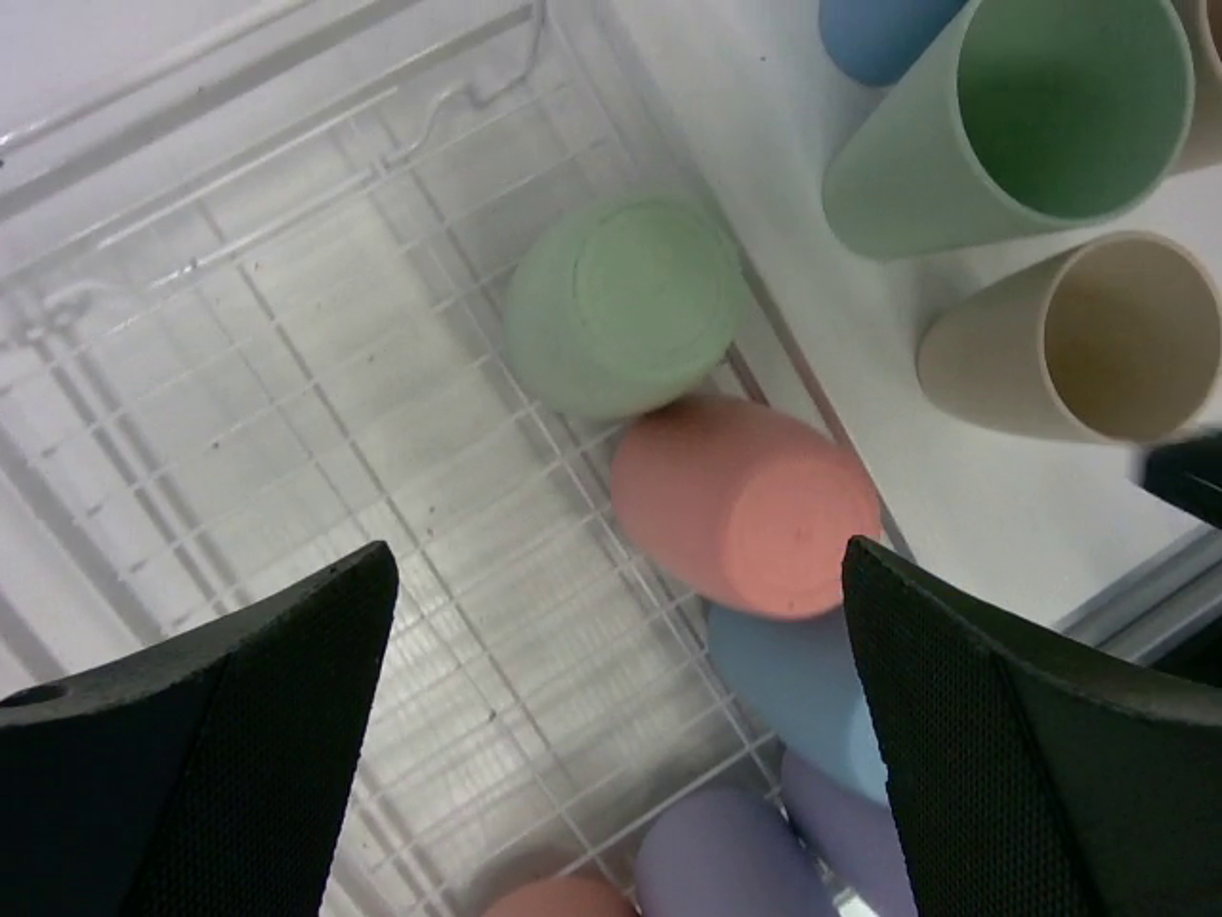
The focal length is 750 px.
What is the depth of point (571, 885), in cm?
32.3
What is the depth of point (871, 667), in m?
0.132
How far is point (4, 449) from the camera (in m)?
0.309
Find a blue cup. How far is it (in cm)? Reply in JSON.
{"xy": [875, 39], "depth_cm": 32.2}
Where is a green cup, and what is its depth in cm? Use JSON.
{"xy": [631, 297], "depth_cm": 20.2}
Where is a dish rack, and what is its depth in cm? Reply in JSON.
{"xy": [264, 239], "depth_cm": 32.2}
